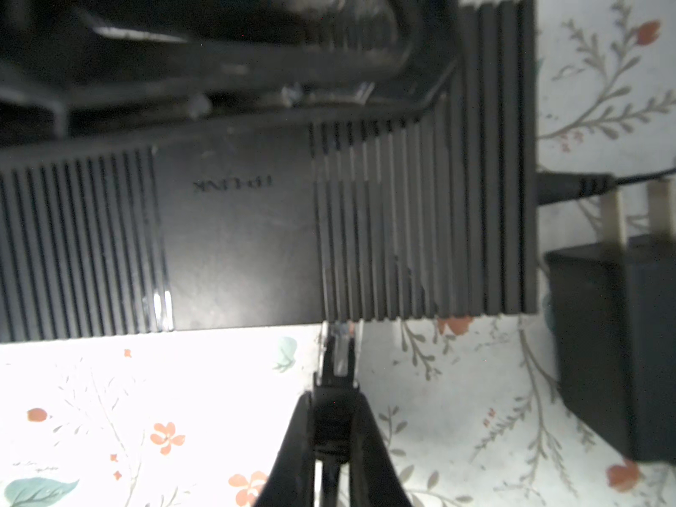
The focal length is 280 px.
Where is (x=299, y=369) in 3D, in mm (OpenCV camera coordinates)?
(-14, 38, 100)

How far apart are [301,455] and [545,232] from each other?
0.094 m

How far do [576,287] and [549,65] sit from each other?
0.205ft

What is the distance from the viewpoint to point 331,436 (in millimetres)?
82

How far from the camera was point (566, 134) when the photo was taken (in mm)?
88

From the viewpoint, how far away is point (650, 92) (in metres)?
0.086

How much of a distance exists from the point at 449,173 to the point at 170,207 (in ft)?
0.205

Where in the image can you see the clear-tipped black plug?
(340,349)

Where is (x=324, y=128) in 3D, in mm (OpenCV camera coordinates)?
(-3, -26, 62)

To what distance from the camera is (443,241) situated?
6.3 cm

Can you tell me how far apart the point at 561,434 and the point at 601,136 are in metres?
0.092

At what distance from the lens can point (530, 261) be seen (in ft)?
0.208

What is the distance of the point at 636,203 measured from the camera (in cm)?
8.9

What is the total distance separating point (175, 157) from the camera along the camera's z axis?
63mm

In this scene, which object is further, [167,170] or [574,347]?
[574,347]

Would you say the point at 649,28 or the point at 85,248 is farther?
the point at 649,28

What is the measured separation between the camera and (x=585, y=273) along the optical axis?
77 millimetres

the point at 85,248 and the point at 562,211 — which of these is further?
the point at 562,211
